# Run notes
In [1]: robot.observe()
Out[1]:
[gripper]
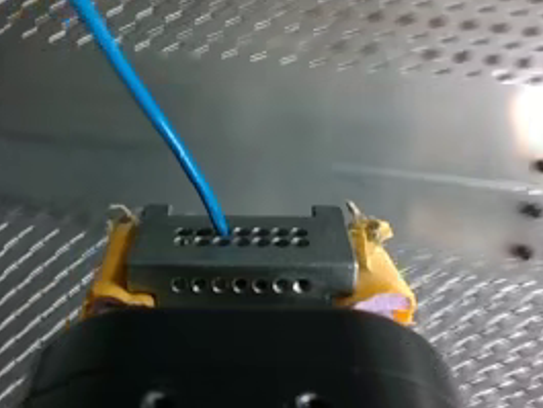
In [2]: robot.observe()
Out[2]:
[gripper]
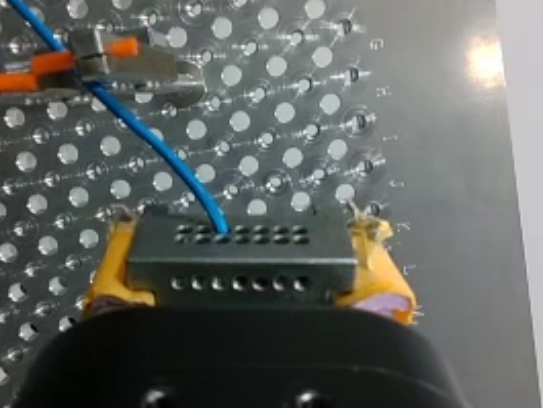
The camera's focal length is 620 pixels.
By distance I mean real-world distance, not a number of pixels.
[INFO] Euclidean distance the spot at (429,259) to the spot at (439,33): 10.8 cm
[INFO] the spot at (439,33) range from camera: 29.0 cm
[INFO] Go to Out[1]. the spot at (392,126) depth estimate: 44.5 cm
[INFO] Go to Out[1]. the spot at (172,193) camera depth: 46.6 cm
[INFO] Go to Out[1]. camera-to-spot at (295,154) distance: 45.4 cm
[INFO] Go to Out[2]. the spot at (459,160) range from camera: 30.2 cm
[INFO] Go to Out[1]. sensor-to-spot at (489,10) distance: 42.2 cm
